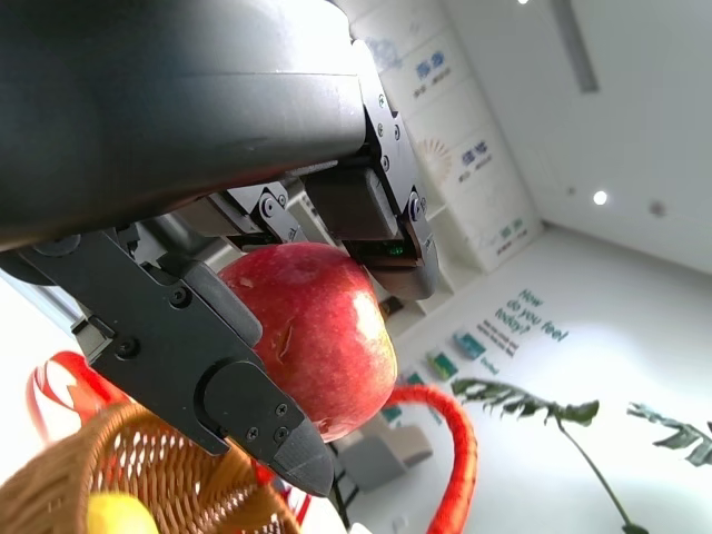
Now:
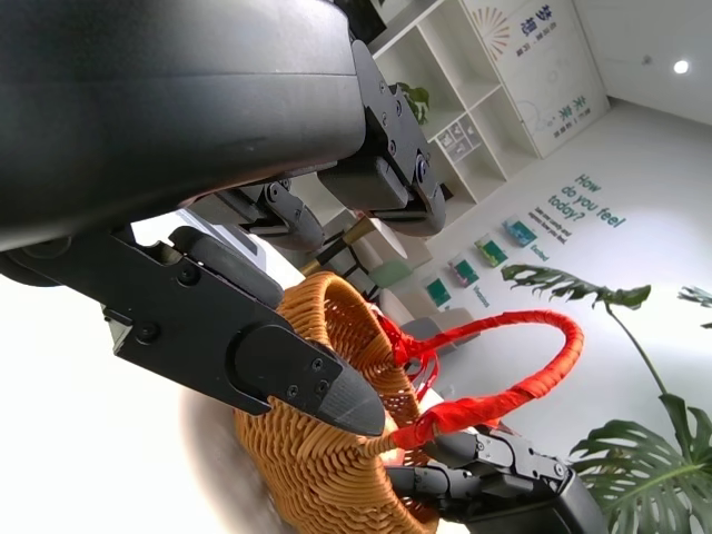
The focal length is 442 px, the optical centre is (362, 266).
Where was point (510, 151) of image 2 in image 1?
[456, 266]
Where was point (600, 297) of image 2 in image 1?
[551, 413]
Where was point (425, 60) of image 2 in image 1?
hidden
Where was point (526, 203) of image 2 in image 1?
[474, 315]
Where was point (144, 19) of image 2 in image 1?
on the gripper
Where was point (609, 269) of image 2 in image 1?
[557, 384]
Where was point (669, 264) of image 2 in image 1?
[613, 378]
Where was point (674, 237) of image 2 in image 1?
[615, 351]
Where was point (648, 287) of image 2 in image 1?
[596, 403]
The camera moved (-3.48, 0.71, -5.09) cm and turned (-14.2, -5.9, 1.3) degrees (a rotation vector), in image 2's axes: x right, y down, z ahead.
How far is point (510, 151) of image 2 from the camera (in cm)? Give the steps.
Match in image 1: (456, 266)
Lens distortion: small
Without the rotation = (456, 266) rotated by (14.2, 5.9, -1.3) degrees = (508, 150)
Shift in x = 508 - 510 = -2 px, too small to triangulate
Estimated depth ~ 397.6 cm
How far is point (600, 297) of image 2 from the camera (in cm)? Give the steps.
Match in image 1: (551, 413)
Lens distortion: small
Without the rotation = (551, 413) rotated by (14.2, 5.9, -1.3) degrees = (599, 298)
Shift in x = 599 - 600 = -1 px, too small to triangulate
Estimated depth ~ 197.6 cm
